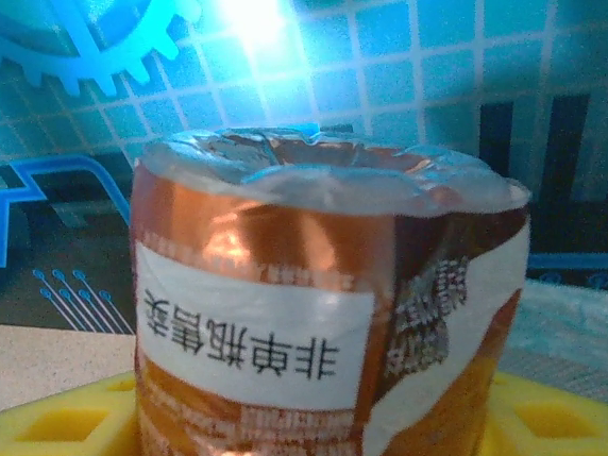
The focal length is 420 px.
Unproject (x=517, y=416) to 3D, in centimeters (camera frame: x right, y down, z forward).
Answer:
(3.5, 3.1, 6.9)

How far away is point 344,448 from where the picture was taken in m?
0.050

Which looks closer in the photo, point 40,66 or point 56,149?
point 40,66

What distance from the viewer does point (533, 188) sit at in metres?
0.310

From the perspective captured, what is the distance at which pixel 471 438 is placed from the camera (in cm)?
6.7

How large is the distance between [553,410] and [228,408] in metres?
0.057

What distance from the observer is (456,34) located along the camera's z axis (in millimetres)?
254

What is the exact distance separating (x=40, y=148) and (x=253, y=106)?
235 millimetres

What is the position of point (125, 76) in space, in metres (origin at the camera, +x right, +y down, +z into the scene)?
(-0.142, -0.121, 0.328)

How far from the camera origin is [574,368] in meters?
0.166

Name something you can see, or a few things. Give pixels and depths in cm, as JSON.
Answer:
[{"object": "brown bottle", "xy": [317, 322], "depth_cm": 4.6}]

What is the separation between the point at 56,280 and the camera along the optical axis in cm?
55.7

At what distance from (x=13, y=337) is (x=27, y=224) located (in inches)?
11.19

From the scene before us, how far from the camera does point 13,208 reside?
0.475m

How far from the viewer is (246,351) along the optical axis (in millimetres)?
47

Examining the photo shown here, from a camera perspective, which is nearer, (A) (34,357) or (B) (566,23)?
(B) (566,23)

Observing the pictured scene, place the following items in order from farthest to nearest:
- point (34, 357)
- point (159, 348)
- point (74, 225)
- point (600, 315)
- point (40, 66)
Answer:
point (34, 357) → point (74, 225) → point (40, 66) → point (600, 315) → point (159, 348)

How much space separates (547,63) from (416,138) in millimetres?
91
